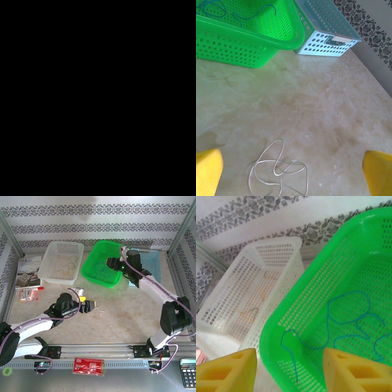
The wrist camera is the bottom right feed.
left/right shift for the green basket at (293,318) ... 0.009 metres right
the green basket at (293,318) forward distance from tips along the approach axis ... 0.213 metres
